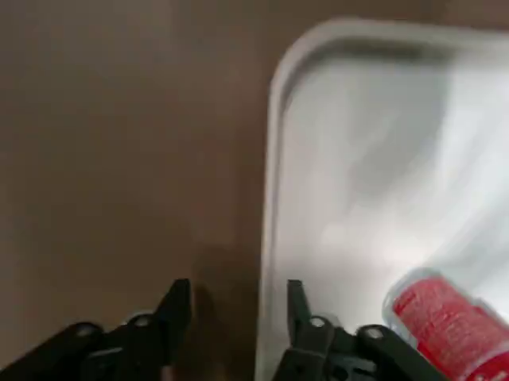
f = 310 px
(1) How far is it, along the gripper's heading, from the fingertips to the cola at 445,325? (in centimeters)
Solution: 1.1 cm
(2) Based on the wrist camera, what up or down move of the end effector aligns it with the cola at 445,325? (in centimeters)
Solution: 2.3 cm down
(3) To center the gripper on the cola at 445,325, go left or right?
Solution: right
